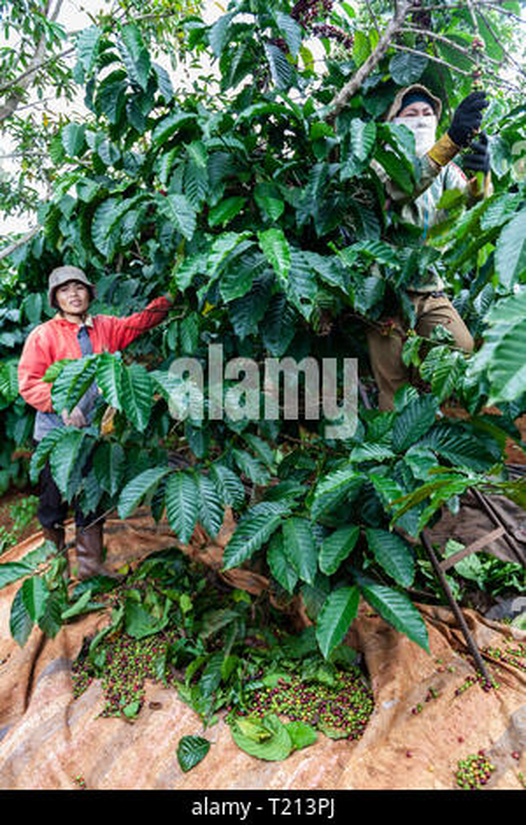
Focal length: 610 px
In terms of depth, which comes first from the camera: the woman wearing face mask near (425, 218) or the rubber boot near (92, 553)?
the woman wearing face mask
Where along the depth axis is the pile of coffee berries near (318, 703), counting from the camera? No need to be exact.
245 cm
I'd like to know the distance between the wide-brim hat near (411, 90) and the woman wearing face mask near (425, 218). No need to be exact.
54 cm
